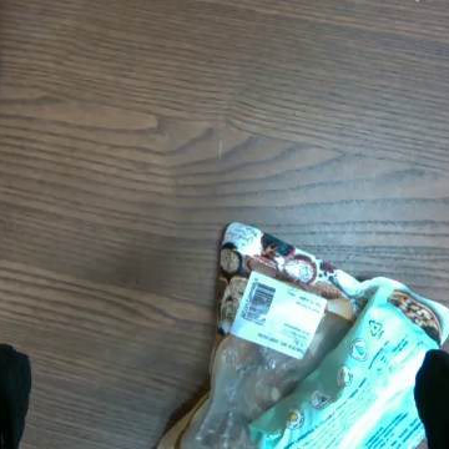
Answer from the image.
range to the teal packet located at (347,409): 221 millimetres.
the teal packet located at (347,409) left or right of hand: Right.
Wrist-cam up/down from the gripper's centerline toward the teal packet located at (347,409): Down.
